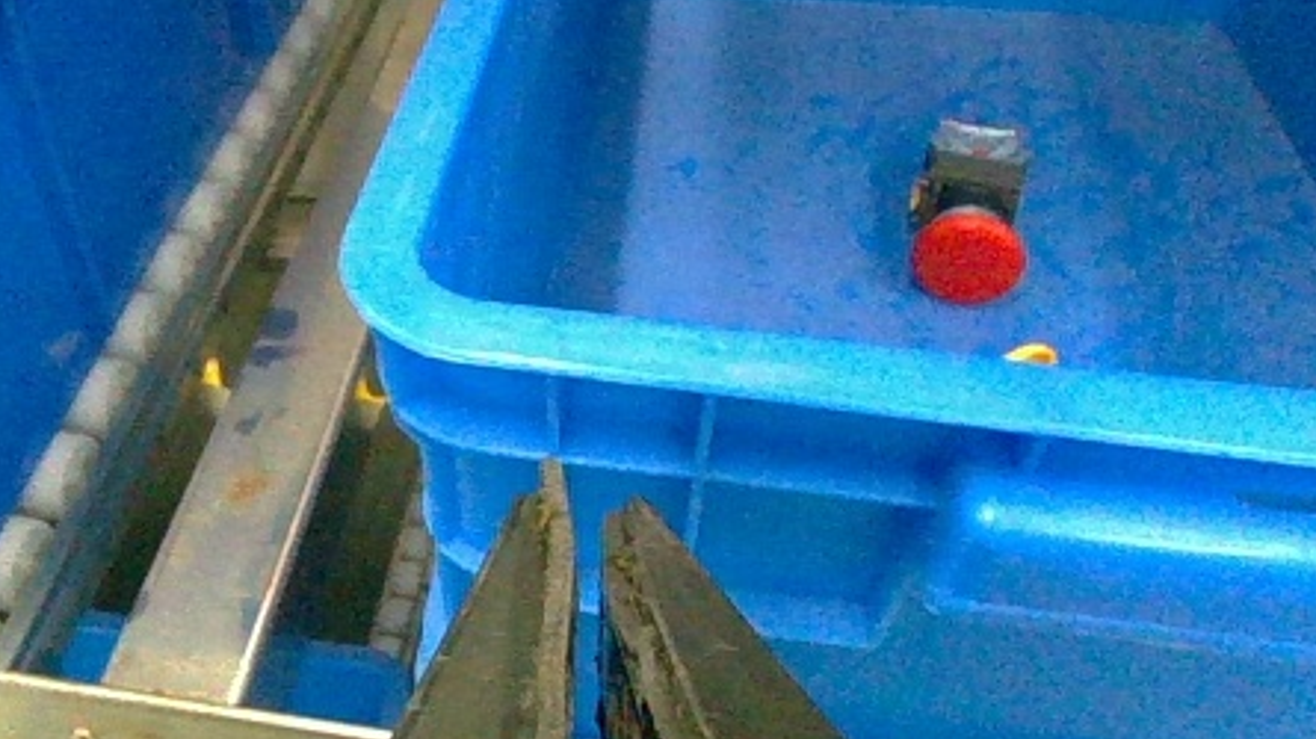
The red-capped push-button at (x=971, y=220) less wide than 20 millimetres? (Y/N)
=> N.
